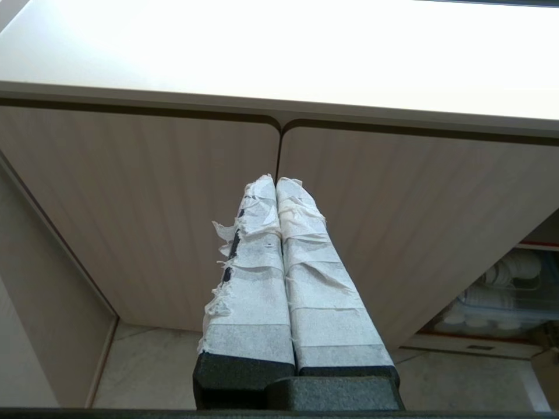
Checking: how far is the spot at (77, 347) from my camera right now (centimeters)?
Maybe 95.9 cm.
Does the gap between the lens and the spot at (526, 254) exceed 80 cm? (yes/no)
yes
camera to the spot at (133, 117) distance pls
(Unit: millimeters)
Estimated at 482 mm.
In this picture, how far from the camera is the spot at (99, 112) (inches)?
18.7 in.
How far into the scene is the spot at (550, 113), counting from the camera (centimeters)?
Around 47.7 cm.
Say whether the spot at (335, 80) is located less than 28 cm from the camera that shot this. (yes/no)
no
